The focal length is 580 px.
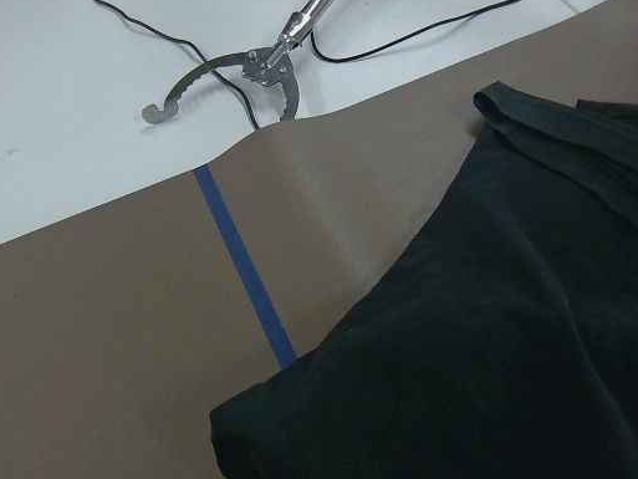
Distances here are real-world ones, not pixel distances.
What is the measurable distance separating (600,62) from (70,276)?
370 millimetres

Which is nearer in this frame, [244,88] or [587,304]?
[587,304]

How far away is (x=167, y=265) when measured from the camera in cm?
33.5

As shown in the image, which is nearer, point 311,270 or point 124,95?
point 311,270

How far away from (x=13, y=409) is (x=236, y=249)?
0.146m

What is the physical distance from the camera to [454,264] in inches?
11.83

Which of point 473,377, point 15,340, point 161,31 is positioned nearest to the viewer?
point 473,377

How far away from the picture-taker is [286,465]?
236 mm

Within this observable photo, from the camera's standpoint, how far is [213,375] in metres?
0.298

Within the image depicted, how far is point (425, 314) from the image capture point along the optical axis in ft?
0.878

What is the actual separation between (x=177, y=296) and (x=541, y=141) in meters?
0.235

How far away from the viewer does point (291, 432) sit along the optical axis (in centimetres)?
24.1

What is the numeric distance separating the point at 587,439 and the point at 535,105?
209 millimetres

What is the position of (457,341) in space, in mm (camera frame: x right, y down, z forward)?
(60, 45, 256)

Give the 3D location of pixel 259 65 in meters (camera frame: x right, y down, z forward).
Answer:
(-0.055, -0.161, 0.536)

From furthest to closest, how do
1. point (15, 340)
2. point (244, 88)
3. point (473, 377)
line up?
1. point (244, 88)
2. point (15, 340)
3. point (473, 377)

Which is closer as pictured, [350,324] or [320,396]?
[320,396]

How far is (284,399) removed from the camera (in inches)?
9.99

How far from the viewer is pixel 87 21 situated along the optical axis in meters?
0.632

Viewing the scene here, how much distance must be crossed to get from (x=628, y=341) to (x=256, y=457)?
18.2 centimetres

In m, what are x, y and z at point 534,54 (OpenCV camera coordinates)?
(0.148, -0.128, 0.408)

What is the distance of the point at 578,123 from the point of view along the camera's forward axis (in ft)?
1.157

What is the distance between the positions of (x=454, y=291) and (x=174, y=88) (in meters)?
0.367
